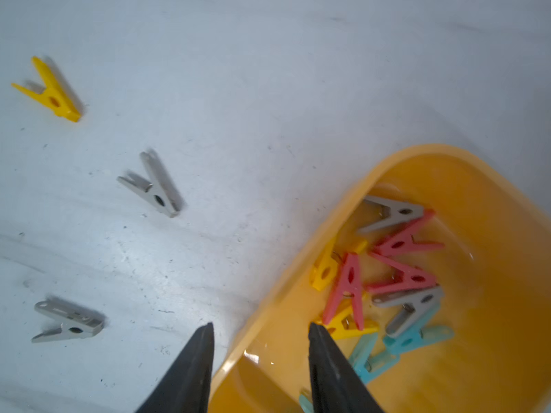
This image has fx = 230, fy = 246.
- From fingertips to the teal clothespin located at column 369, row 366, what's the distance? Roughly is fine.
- approximately 6 inches
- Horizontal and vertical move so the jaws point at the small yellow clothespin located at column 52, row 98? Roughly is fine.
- 7 inches to the left; 3 inches up
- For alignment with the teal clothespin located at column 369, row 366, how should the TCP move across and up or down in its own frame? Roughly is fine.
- 4 inches to the right; 4 inches down
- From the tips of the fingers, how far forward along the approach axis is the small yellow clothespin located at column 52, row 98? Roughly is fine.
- approximately 6 inches
